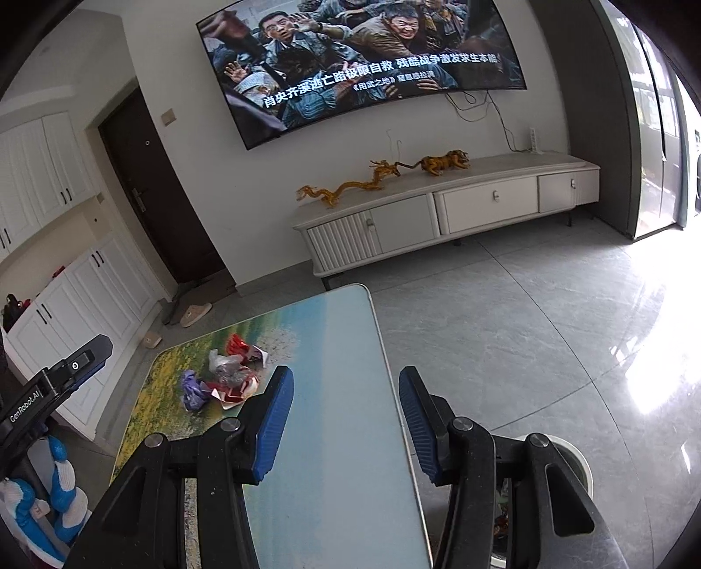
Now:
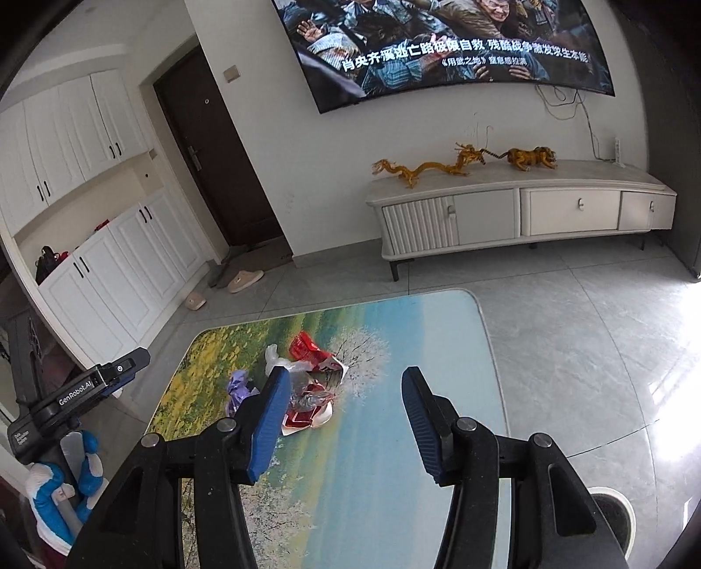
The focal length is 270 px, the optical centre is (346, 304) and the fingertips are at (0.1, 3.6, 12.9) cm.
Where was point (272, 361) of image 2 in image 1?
[213, 360]
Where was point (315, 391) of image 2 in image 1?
[242, 371]
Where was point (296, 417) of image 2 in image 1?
[231, 393]
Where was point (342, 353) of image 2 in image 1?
[264, 346]
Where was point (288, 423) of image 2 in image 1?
[227, 399]
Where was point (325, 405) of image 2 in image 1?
[250, 380]
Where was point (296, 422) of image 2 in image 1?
[232, 397]
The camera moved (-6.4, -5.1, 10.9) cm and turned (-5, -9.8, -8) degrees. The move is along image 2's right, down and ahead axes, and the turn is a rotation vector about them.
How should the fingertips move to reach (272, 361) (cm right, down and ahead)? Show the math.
Match in image 1: (213, 360)
Lens distortion: significant, but it mostly cancels in the depth
Corrected for the turn = (213, 360) rotated by (5, 9.8, 8) degrees = (263, 319)
Shift in y = 319 − 361 = -42 px
Pixels from centre = 319 − 304 = 15 px
Depth = (focal length × move down − pixels from centre × move ahead) ÷ shift = (270 × (-5.1) − 15 × 10.9) ÷ (-42) = (-1377 − 163.5) ÷ (-42) = -1540.5 ÷ (-42) = 36.7 cm
Right of the camera ≈ -10.5 cm
Down from the camera ≈ 8.0 cm
From the fingertips = (right, down, depth) − fingertips = (-10.5, 8.0, 36.7) − (0.1, 3.6, 12.9) = (-10.6, 4.4, 23.8) cm
If I closed now, would that point be between the fingertips? no
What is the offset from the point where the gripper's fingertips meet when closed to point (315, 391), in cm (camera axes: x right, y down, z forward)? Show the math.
Match in image 1: (242, 371)
Lens distortion: small
Corrected for the turn = (242, 371) rotated by (5, 9.8, 8) degrees = (287, 333)
Shift in y = 333 − 391 = -58 px
Pixels from centre = 333 − 304 = 29 px
Depth = (focal length × move down − pixels from centre × move ahead) ÷ shift = (270 × (-5.1) − 29 × 10.9) ÷ (-58) = (-1377 − 316.1) ÷ (-58) = -1693.1 ÷ (-58) = 29.2 cm
Right of the camera ≈ -3.5 cm
Down from the camera ≈ 9.8 cm
From the fingertips = (right, down, depth) − fingertips = (-3.5, 9.8, 29.2) − (0.1, 3.6, 12.9) = (-3.6, 6.2, 16.3) cm
If I closed now, would that point be between the fingertips? no
